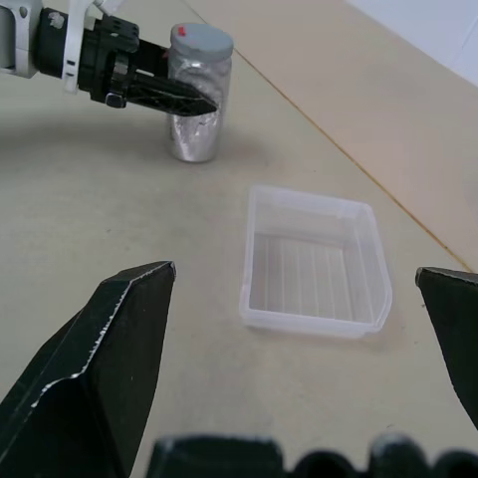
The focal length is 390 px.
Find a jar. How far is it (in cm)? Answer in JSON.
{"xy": [196, 135], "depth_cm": 33.8}
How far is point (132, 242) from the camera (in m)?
0.285
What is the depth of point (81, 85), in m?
0.291
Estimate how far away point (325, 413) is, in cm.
23.0
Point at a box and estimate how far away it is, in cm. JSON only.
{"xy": [315, 261], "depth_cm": 31.0}
